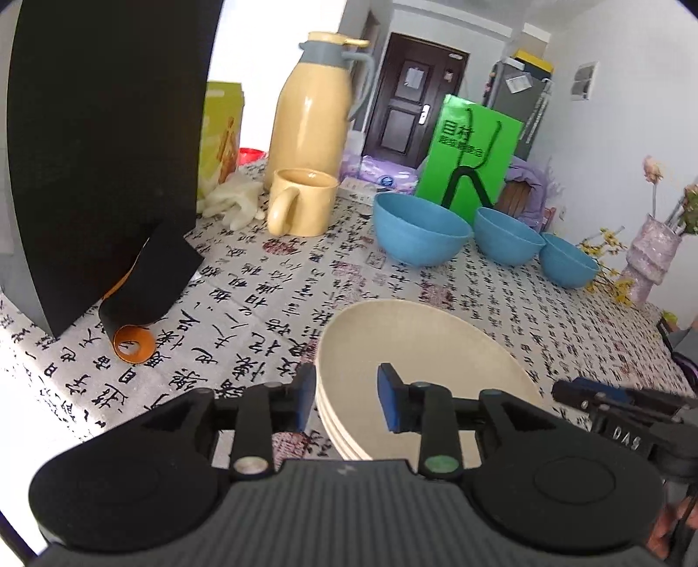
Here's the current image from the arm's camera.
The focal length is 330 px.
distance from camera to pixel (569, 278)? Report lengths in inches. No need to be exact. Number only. 21
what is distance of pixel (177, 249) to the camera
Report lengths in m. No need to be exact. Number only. 0.32
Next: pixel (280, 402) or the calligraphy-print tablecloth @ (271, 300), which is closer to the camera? pixel (280, 402)
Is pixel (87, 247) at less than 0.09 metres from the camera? No.
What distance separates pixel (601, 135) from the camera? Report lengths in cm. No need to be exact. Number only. 138
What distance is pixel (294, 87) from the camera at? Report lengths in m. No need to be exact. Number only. 0.47
